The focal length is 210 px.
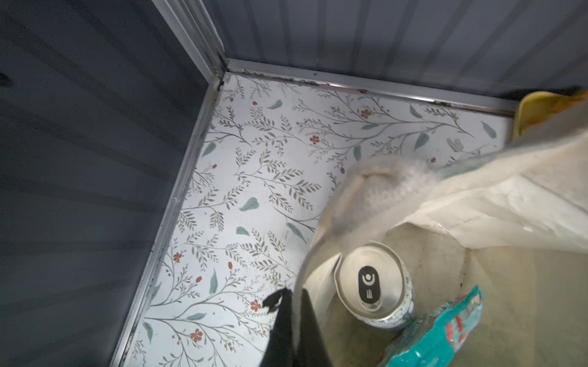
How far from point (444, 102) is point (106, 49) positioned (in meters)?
0.475

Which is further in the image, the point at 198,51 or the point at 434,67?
the point at 198,51

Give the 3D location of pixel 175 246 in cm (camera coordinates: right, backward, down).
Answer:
(-18.3, -31.9, 9.1)

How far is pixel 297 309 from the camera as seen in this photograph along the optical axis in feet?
0.257

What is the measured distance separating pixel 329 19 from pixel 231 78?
0.191 m

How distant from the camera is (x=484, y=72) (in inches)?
12.32

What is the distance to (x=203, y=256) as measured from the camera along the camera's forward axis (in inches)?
12.27

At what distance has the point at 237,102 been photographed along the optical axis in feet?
1.206

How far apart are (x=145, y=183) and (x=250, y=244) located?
0.636ft

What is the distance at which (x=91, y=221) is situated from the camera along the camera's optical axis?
26.1 cm

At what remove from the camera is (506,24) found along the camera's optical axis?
250mm

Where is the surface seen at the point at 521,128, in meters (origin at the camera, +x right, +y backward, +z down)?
(0.324, -0.294, -0.074)

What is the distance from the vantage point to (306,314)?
0.076 meters

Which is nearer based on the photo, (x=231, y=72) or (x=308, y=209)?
(x=308, y=209)

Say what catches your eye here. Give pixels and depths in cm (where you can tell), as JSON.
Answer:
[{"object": "teal snack packet", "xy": [435, 333], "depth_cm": 14.1}, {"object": "drink can", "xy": [369, 286]}]

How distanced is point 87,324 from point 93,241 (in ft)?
0.373

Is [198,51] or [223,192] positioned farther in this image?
[198,51]

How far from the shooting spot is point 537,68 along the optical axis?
288mm
